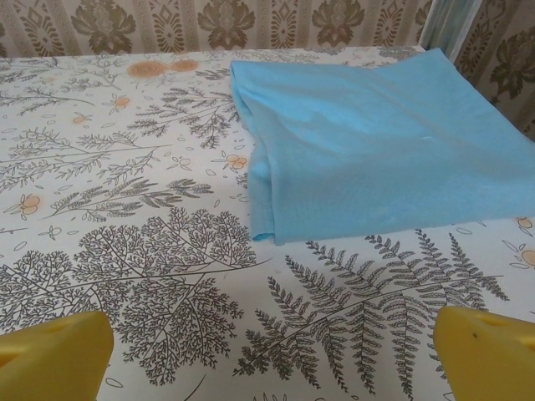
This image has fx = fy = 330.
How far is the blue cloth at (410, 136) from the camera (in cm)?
24.9
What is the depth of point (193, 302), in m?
0.177
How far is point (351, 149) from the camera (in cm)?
23.6
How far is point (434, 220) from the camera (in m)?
0.212
